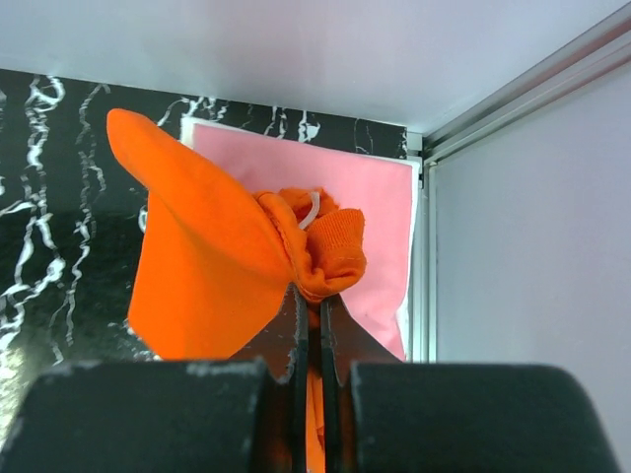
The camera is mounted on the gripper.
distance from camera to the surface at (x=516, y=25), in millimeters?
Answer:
273 millimeters
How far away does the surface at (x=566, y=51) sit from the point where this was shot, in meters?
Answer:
0.295 meters
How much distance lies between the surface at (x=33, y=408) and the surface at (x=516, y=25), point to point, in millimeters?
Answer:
338 millimeters
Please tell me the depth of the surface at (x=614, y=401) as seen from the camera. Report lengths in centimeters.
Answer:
26.2 centimeters
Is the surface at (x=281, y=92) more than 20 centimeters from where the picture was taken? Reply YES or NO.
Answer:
YES
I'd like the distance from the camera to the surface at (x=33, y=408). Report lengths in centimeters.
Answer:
3.2 centimeters
